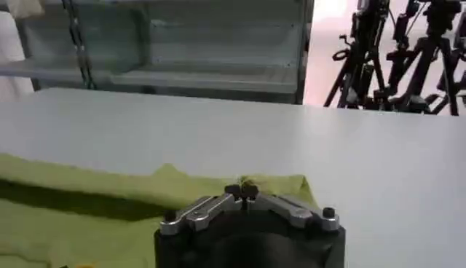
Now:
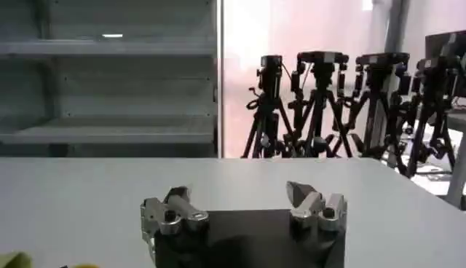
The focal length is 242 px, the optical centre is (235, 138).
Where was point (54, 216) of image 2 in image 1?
[176, 142]
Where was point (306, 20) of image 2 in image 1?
out of view
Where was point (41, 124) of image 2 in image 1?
[137, 69]
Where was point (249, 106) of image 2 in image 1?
[335, 57]
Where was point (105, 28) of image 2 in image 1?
out of view
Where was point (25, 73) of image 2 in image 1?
[124, 20]
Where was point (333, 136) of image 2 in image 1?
[436, 96]
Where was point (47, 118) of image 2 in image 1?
[140, 63]
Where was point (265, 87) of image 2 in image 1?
[363, 34]
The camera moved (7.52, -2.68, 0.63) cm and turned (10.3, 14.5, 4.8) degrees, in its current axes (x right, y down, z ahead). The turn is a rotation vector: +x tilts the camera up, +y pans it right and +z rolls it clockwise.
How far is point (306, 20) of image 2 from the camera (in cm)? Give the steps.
Same point in image 1: out of view, so can't triangulate
Depth by eye ≈ 143.2 cm
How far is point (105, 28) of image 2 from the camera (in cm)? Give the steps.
Same point in image 1: out of view, so can't triangulate
Depth by eye ≈ 127.0 cm
